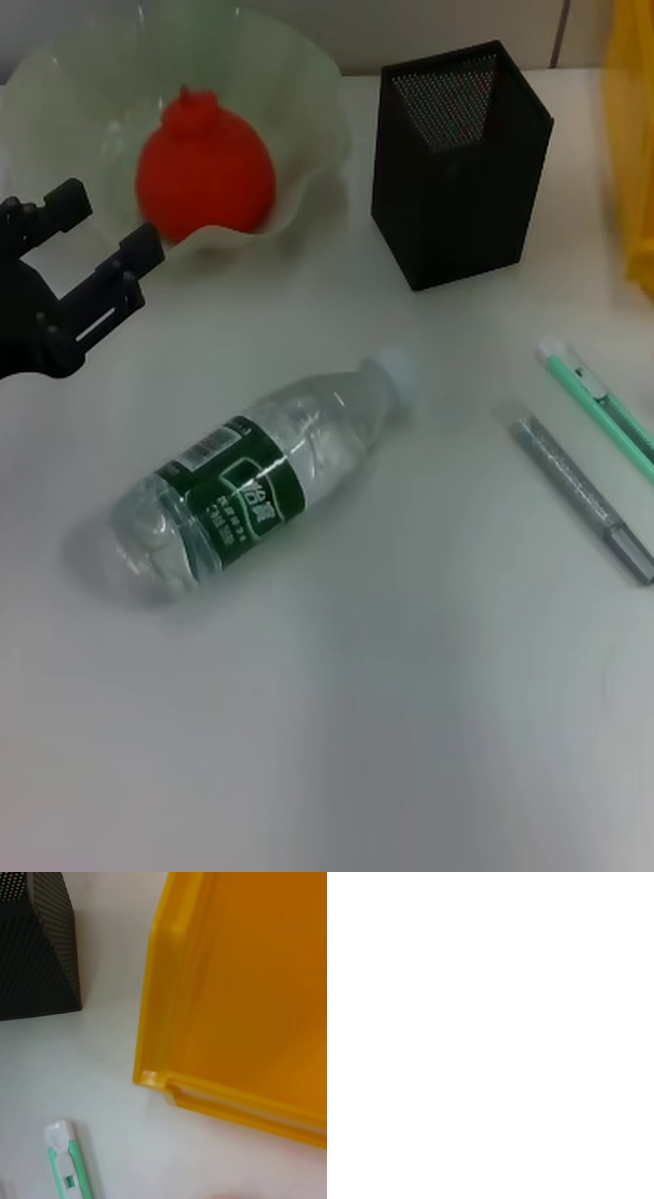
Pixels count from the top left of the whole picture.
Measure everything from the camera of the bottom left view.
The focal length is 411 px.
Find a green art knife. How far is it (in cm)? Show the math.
Pixel: (69, 1166)
Opposite edges: (51, 1165), (82, 1157)
Span in pixels = sqrt((82 - 51)**2 + (1165 - 1157)**2) = 32 px
True span ~ 1.6 cm
Distance from the camera = focal length * true span / span in pixels = 411 * 1.6 / 32 = 20.6 cm
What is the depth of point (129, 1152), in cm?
22.1
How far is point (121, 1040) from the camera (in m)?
0.24
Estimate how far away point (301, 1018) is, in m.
0.23
